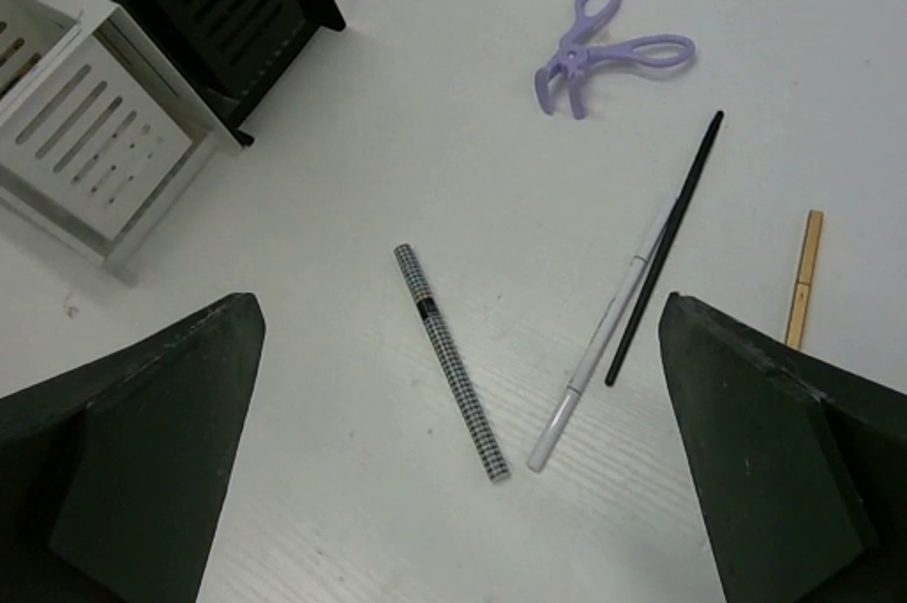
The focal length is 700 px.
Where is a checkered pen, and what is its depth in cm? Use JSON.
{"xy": [449, 355], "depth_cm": 33.7}
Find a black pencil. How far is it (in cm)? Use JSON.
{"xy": [666, 245], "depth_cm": 34.5}
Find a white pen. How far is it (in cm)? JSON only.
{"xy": [590, 365], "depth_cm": 32.4}
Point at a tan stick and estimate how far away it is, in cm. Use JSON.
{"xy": [807, 277], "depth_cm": 32.1}
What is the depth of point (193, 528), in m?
0.113
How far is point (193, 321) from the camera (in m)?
0.122
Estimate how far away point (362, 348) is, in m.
0.357
